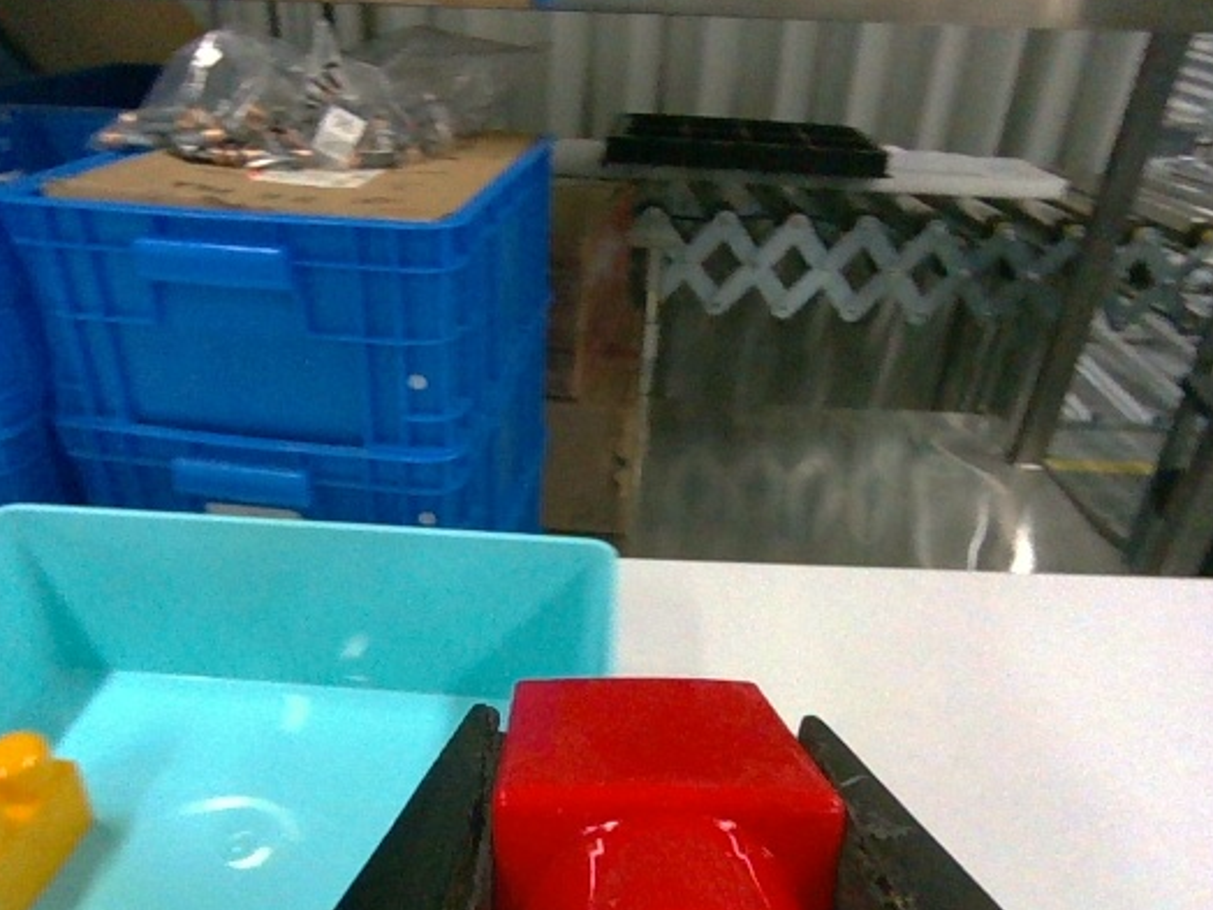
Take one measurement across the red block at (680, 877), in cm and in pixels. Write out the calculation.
True size ≈ 2.9 cm
Edges: (496, 877), (834, 877)
Apparent size = 834 − 496 = 338 px
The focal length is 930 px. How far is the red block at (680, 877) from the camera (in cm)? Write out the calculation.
Depth = focal length × true size / apparent size = 930 × 2.9 / 338 = 8.0 cm
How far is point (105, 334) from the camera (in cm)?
64.7
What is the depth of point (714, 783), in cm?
8.4
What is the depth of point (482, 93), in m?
0.856
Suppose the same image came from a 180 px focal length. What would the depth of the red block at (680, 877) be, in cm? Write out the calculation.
Depth = focal length × true size / apparent size = 180 × 2.9 / 338 = 1.5 cm
